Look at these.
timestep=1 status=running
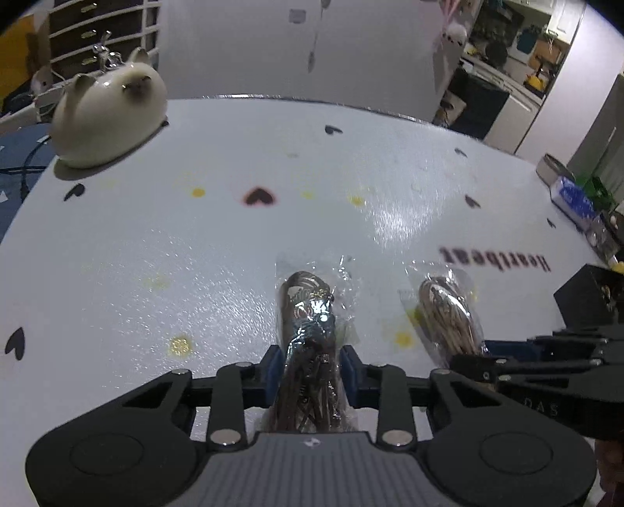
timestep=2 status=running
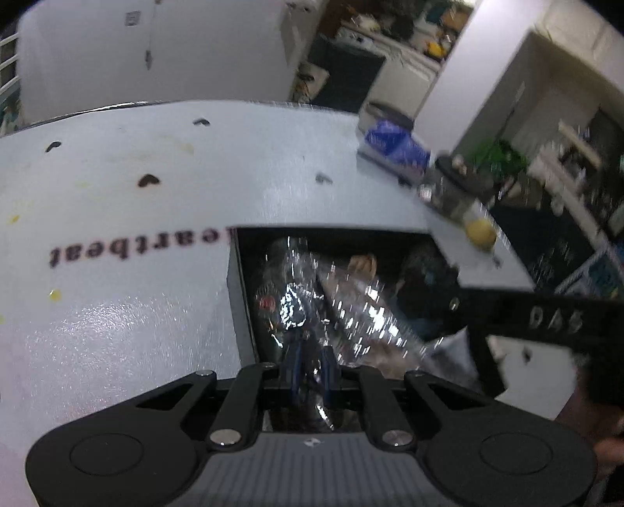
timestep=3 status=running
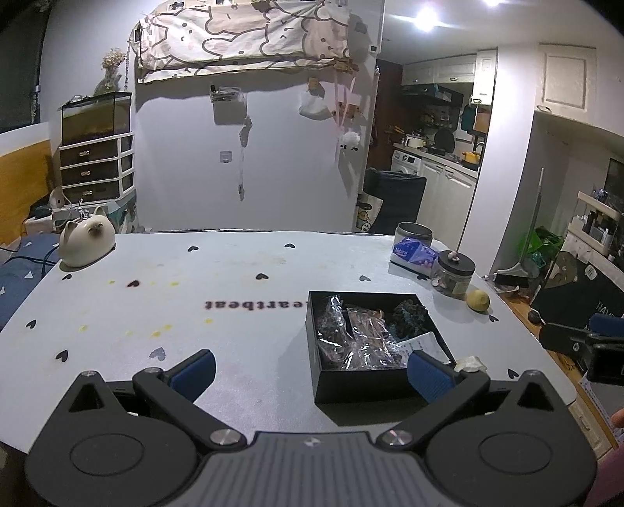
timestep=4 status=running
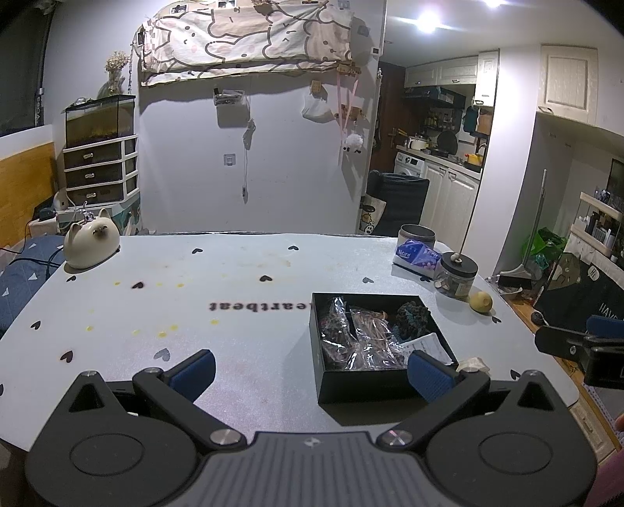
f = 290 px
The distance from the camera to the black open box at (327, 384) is 353 mm.
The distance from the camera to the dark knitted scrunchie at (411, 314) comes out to 448 mm.
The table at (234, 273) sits 642 mm from the camera.
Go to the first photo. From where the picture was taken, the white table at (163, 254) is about 214 mm away.
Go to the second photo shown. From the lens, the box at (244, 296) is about 166 mm away.
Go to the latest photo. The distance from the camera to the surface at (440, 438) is 54 mm.
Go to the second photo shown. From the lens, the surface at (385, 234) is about 259 mm away.
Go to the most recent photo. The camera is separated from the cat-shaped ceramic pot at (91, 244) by 575 mm.
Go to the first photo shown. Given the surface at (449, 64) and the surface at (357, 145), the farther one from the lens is the surface at (449, 64).
